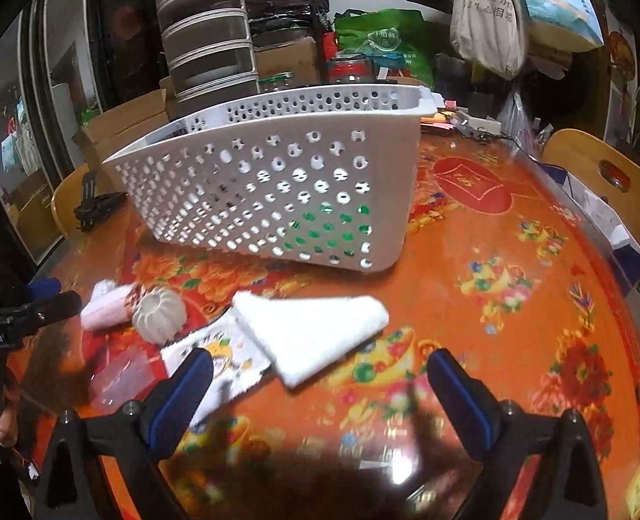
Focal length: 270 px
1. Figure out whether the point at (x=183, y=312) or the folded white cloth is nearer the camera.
The folded white cloth
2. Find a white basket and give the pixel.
(x=280, y=192)
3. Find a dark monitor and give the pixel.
Not in the image
